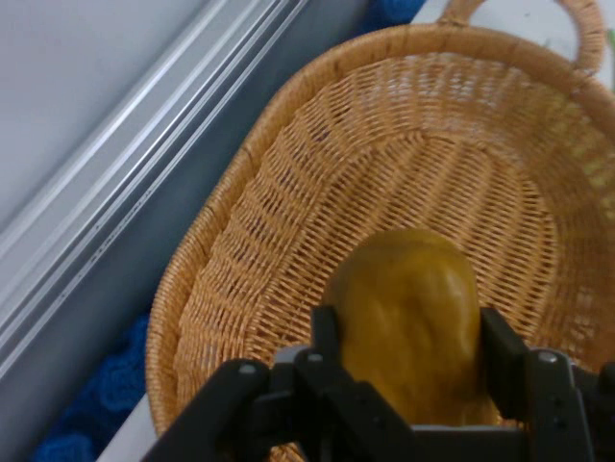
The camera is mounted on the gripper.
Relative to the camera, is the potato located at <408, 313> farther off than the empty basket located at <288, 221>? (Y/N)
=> N.
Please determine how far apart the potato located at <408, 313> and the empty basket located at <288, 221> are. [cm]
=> About 26.5 centimeters.
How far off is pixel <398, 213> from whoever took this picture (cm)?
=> About 42.6 centimeters.
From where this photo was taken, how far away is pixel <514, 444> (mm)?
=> About 108 millimeters.
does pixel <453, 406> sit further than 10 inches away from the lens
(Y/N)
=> N.
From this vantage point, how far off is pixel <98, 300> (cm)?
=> About 57.4 centimeters.
